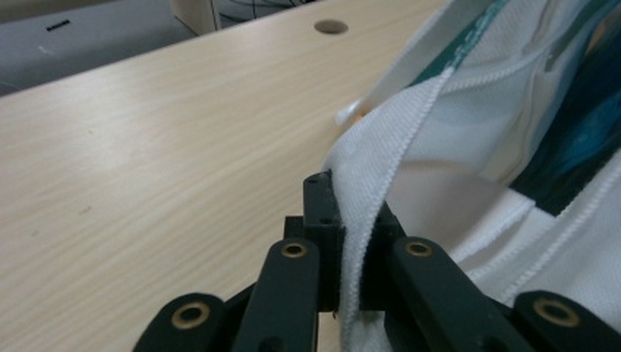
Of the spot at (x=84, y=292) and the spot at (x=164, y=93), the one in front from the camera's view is the spot at (x=84, y=292).
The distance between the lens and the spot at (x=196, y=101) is 353 millimeters.
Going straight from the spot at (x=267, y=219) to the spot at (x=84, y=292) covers 129 millimeters.
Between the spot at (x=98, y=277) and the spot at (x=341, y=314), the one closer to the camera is the spot at (x=341, y=314).
